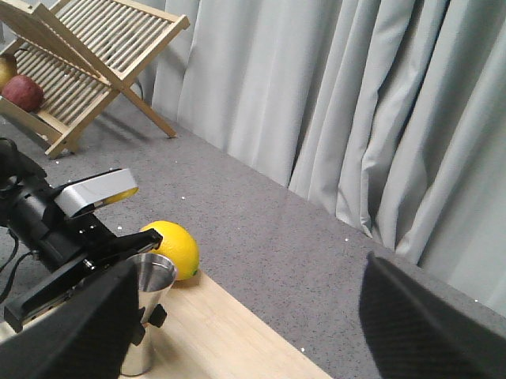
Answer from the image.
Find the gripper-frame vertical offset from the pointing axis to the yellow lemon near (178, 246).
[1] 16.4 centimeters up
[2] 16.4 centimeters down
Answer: 2
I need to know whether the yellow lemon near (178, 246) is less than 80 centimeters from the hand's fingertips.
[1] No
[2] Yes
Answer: 2
